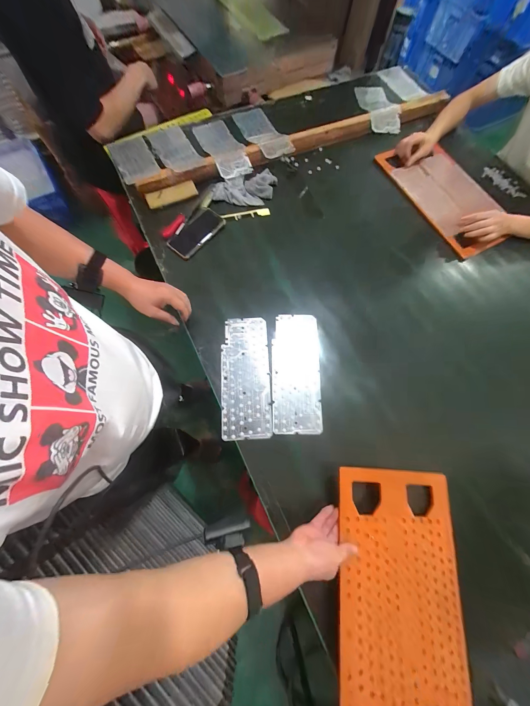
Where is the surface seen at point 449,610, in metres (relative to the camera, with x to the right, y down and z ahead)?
(0.326, 0.456, 0.436)

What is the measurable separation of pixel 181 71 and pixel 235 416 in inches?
56.19

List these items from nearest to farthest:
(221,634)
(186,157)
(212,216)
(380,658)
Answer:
(221,634)
(380,658)
(212,216)
(186,157)

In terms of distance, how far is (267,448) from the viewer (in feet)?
1.850

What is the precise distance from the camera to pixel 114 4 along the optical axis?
3.515 ft

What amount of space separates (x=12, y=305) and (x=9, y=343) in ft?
0.121

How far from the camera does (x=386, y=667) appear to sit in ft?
1.303

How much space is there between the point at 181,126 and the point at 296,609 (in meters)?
1.783

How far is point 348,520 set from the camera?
1.479 ft

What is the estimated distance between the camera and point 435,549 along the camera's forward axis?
18.37 inches

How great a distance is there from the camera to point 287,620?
0.919m

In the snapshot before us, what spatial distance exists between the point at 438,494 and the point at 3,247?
756 mm

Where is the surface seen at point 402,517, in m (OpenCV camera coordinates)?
(0.262, 0.314, 0.471)

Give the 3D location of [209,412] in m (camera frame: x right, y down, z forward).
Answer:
(-0.278, 0.297, 1.239)

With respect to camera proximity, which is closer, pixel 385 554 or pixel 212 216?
pixel 385 554

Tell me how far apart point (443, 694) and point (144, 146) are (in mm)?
1436

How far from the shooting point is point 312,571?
0.375m

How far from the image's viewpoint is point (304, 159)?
2.682ft

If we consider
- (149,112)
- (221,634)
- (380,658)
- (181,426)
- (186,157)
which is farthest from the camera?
(149,112)

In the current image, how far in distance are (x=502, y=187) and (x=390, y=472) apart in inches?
39.46

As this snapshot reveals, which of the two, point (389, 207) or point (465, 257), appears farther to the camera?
point (389, 207)

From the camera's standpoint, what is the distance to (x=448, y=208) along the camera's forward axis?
2.992 ft

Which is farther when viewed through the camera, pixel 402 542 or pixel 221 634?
pixel 402 542
